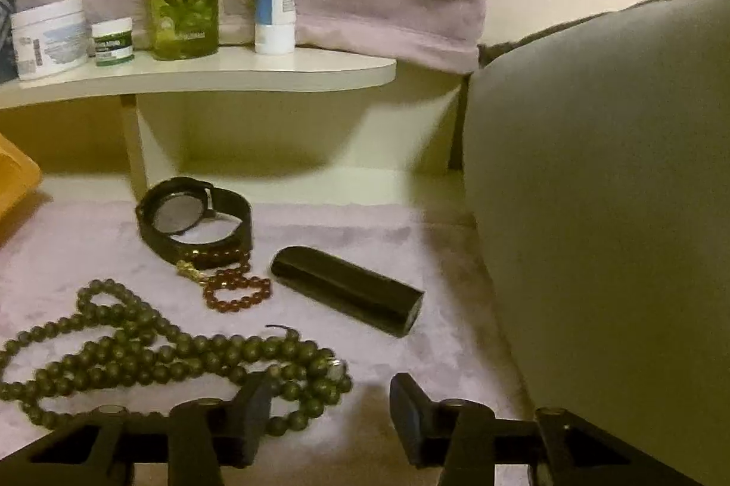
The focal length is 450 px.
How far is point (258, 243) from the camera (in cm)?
26.7
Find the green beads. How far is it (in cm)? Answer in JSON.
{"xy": [164, 363], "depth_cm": 18.8}
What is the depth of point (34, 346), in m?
0.192
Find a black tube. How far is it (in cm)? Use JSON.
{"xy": [345, 289], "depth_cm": 21.7}
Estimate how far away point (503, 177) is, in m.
0.222
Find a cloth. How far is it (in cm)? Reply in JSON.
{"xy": [33, 280], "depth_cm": 23.1}
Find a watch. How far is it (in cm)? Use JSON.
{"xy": [195, 216], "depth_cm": 27.0}
